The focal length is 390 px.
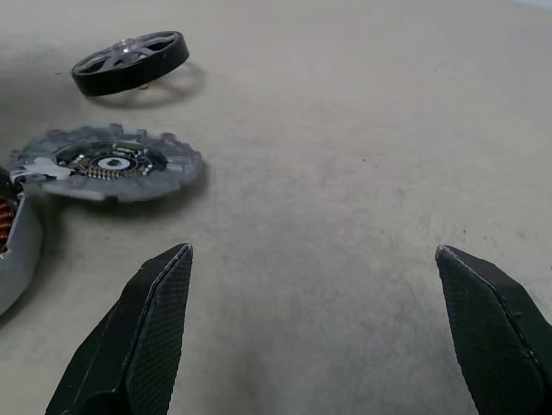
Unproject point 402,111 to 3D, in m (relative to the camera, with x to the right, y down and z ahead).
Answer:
(0.088, -0.067, 0.269)

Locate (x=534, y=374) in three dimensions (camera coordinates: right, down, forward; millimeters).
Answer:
(43, 28, 65)

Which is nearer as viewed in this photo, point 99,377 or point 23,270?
point 99,377

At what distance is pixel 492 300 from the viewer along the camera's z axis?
79 mm

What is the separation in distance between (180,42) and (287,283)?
18.0 cm

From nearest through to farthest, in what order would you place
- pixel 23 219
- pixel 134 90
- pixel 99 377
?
pixel 99 377
pixel 23 219
pixel 134 90

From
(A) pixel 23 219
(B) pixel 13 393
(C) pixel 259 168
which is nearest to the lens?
(B) pixel 13 393

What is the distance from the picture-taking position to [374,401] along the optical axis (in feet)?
0.41

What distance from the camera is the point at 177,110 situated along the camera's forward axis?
25.3cm

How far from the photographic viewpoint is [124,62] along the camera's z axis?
0.24m

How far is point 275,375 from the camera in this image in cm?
13.1

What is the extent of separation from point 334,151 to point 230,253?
0.317 feet

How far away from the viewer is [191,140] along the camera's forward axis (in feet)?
0.74

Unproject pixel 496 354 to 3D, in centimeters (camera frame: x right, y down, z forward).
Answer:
(4.3, 2.8, 7.6)

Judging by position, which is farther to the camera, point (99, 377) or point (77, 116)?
point (77, 116)

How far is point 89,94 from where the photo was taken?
9.47 inches

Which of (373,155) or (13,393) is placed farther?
(373,155)

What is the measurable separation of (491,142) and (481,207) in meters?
0.07

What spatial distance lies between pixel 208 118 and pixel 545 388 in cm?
22.2

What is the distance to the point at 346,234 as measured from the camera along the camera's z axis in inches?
7.08

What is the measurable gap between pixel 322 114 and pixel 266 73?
0.234ft

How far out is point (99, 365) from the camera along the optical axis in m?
0.06

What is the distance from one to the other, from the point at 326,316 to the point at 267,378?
33mm
